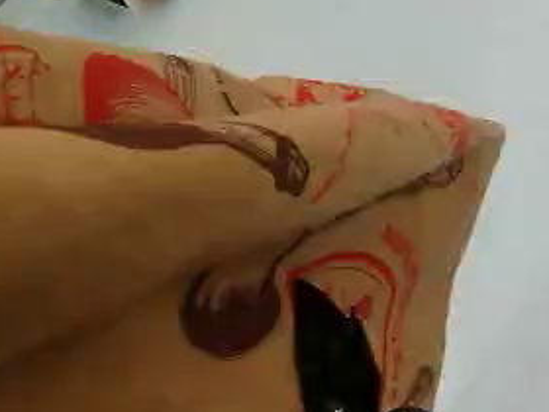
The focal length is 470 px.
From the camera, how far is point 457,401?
2.615 feet

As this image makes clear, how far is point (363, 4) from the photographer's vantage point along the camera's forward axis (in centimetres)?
125.2

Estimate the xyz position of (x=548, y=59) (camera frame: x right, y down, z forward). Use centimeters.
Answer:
(59.1, -31.7, 100.3)

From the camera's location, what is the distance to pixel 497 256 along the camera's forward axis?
0.875 m

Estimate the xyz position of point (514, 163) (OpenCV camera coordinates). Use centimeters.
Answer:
(48.5, -8.6, 93.6)

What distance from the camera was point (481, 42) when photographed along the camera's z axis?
1.080 m

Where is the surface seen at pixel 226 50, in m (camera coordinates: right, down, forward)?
(-0.139, -0.445, 1.361)

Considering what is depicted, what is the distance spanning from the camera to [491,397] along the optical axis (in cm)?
78.2

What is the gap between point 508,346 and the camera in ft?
2.643

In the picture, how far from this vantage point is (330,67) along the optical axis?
1.206 meters

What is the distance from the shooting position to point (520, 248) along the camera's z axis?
86.6 centimetres

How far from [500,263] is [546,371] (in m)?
0.202

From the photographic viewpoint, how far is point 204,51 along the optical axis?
139.0 cm
